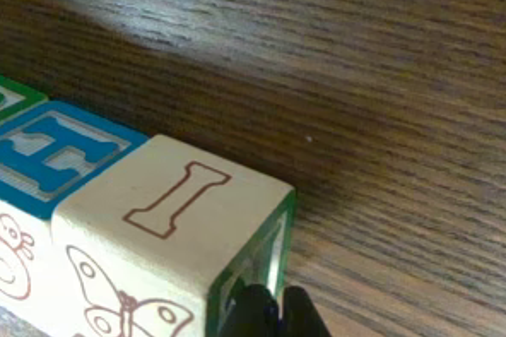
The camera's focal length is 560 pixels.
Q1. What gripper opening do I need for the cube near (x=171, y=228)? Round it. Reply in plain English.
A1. To grasp the cube near (x=171, y=228), the gripper must open about 4 cm.

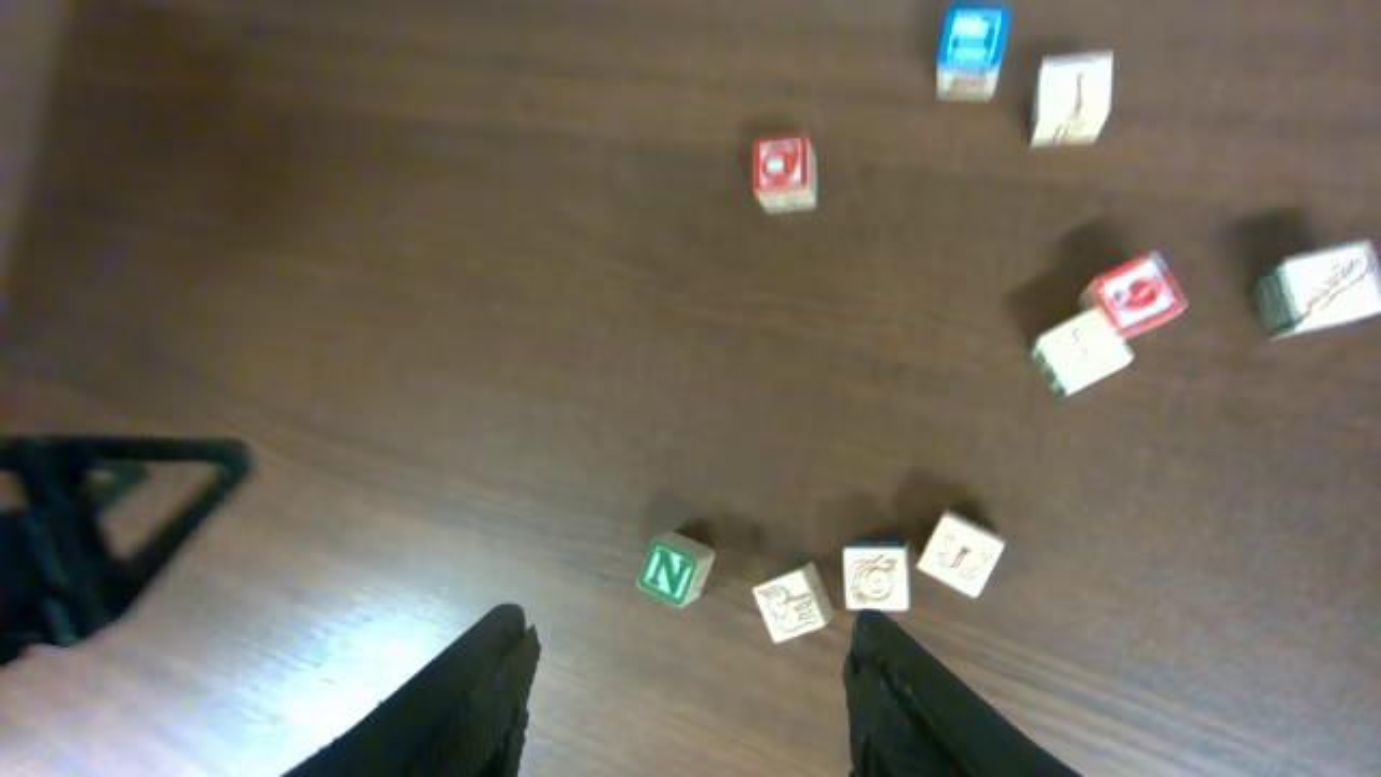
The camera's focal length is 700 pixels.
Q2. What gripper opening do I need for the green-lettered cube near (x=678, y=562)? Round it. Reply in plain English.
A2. To grasp the green-lettered cube near (x=678, y=562), the gripper must open about 4 cm.

